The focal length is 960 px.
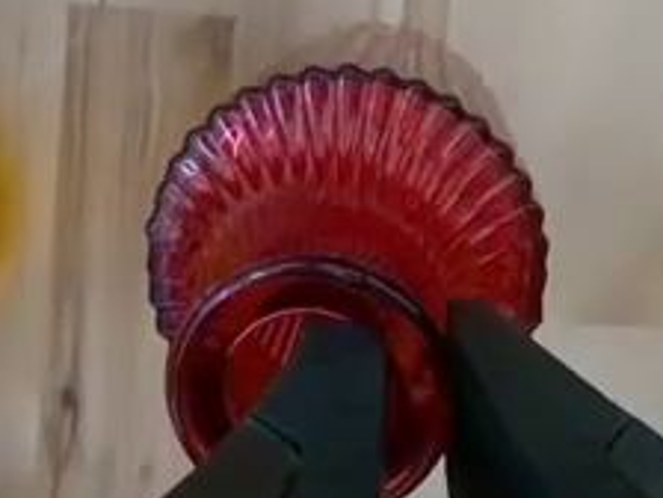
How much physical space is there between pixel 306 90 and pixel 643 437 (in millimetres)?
73

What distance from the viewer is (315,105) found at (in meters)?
0.130

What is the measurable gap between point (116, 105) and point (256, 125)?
0.432 feet

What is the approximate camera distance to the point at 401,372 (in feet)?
0.310

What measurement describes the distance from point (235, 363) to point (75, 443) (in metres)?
0.178

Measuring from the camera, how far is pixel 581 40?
0.261 metres

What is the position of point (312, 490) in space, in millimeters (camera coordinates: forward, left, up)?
(65, 1, -16)

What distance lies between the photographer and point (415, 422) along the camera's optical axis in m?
0.096

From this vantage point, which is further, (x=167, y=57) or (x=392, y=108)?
(x=167, y=57)

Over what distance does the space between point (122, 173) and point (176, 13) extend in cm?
4.5

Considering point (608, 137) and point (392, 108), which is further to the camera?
point (608, 137)

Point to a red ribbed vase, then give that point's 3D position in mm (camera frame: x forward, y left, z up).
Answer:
(350, 241), at (120, -2, 1)

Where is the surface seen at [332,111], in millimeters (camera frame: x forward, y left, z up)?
(130, 0, 19)

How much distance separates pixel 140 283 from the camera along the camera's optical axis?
26.2 cm

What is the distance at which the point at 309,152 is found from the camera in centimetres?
12.9

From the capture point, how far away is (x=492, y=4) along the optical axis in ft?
0.842

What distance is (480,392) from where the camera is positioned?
0.269 feet
